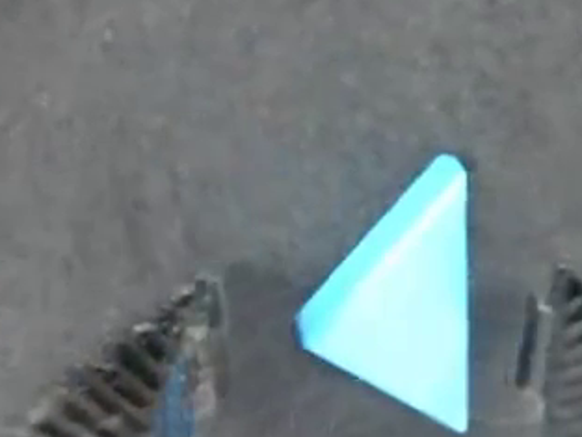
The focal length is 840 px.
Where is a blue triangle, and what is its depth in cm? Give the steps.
Position in the image: (387, 317)
Edges: (315, 293), (467, 293)
Apparent span = 467 - 315 = 152 px
Physical span ≈ 2.5 cm
Distance = focal length · physical span / apparent span = 840 · 2.5 / 152 = 13.8 cm
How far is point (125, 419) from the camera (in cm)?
9.6
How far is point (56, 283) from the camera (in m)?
0.124
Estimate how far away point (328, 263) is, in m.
0.134
